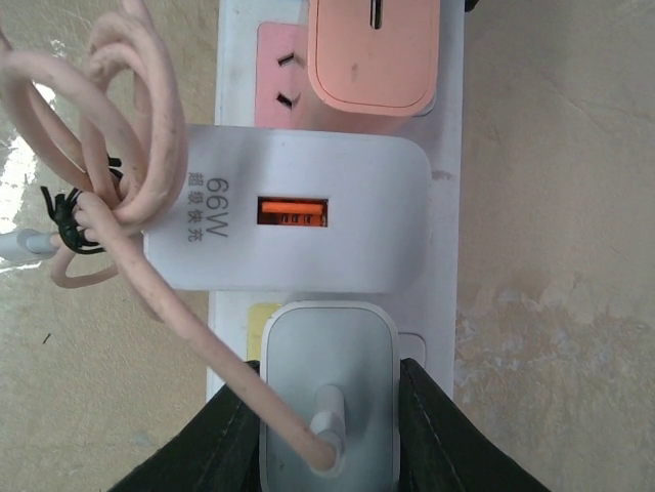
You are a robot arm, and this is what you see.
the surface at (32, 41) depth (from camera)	151 millimetres
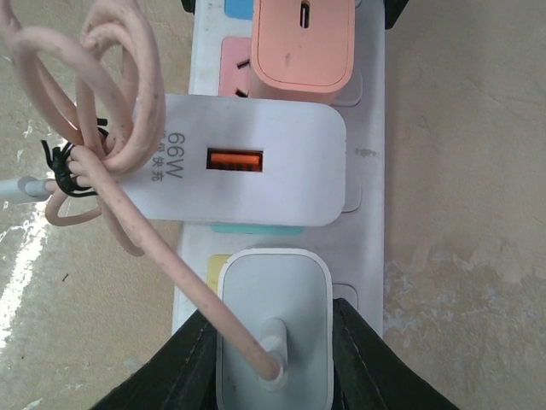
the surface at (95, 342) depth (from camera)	156 millimetres
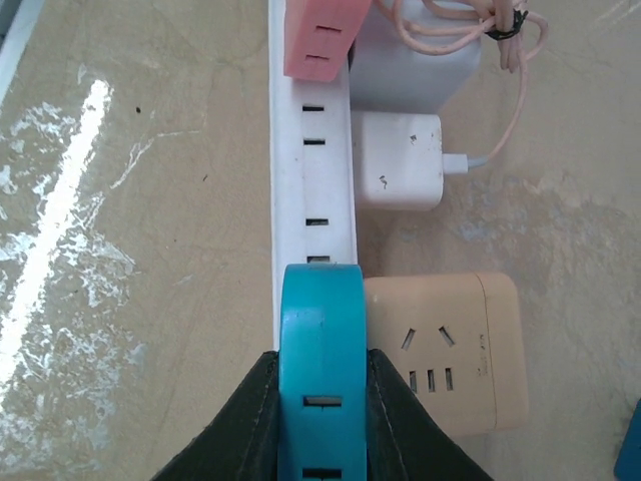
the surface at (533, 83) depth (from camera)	289 millimetres
